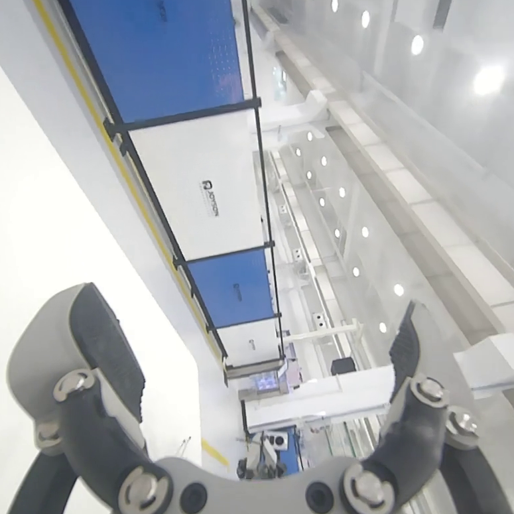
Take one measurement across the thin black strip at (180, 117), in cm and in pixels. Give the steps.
Physical span ≈ 82.3 cm
Edge pixels: (115, 130), (260, 102)
Apparent span = sqrt((260 - 115)^2 + (130 - 102)^2) = 148 px
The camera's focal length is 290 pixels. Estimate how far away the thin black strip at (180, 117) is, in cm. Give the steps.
Depth = focal length * physical span / apparent span = 290 * 82.3 / 148 = 161.3 cm
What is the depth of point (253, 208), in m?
2.124
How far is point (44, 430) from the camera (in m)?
0.078
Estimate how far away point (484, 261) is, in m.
3.861
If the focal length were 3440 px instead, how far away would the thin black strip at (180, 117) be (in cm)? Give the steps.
Depth = focal length * physical span / apparent span = 3440 * 82.3 / 148 = 1912.9 cm
